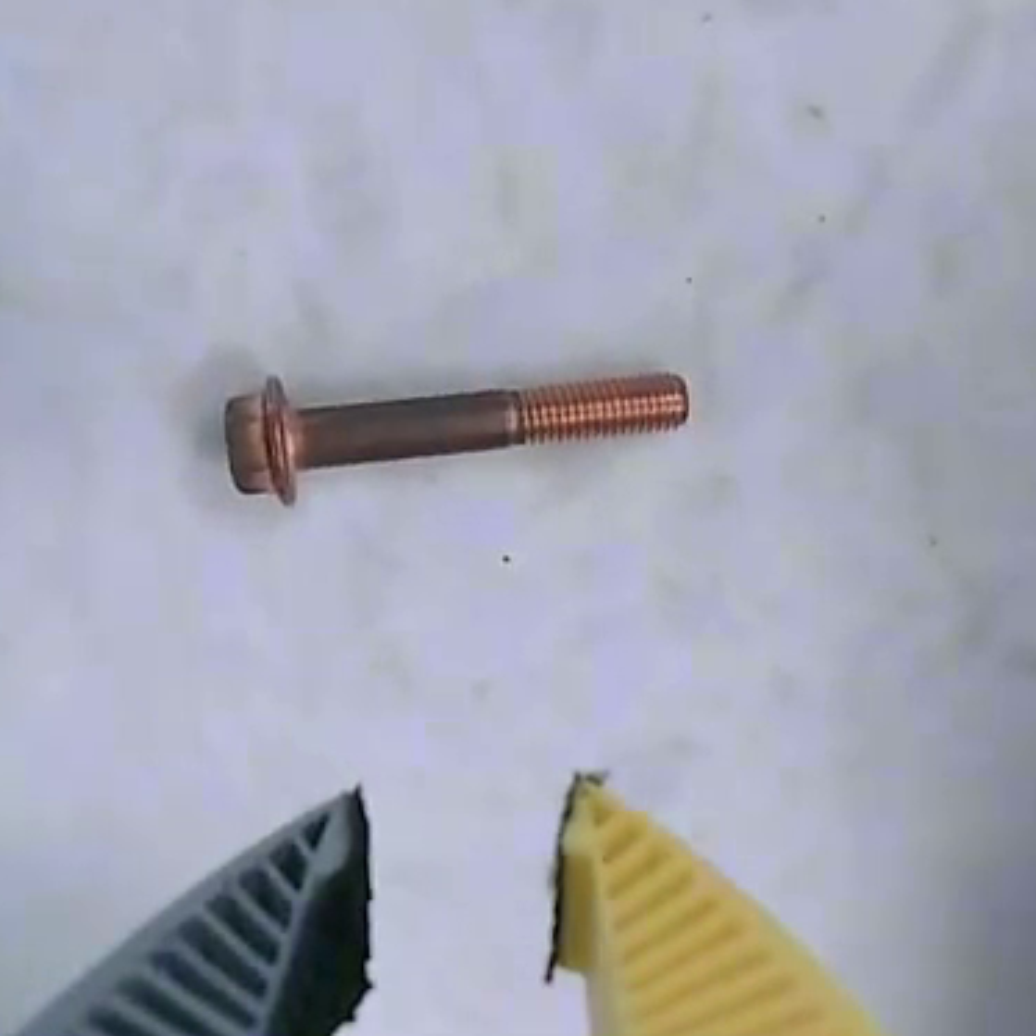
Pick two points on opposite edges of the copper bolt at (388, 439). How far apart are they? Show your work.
True size ≈ 6.8 cm
Edges: (226, 442), (615, 436)
Size in the image = √((615 − 226)² + (442 − 436)²) = 389 px
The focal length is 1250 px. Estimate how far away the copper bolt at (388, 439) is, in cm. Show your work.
Depth = focal length × true size / size in the image = 1250 × 6.8 / 389 = 21.9 cm
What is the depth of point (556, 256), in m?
0.218
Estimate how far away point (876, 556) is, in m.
0.231
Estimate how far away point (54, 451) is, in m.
0.230
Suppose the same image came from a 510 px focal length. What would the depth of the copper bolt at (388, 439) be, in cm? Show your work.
Depth = focal length × true size / size in the image = 510 × 6.8 / 389 = 8.9 cm
